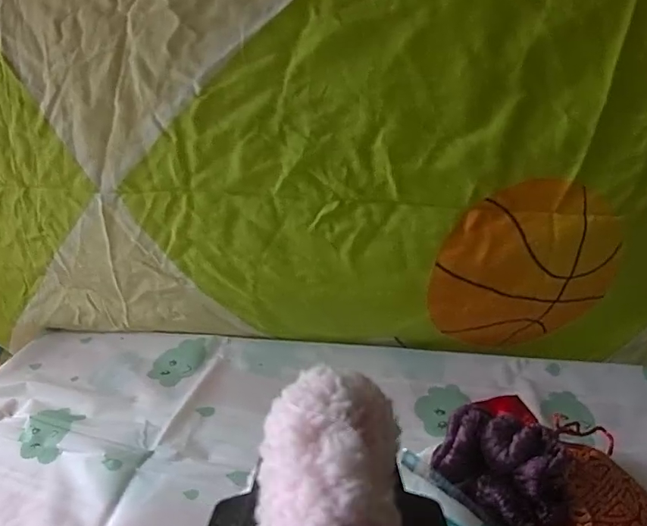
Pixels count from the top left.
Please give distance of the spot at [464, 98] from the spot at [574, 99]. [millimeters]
~75 mm
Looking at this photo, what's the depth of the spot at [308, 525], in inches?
~2.7 in
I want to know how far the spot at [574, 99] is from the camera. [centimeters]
~26.0 cm
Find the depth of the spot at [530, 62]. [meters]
~0.257 m
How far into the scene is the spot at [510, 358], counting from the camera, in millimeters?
~355 mm
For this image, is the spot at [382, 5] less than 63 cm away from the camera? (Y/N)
Y
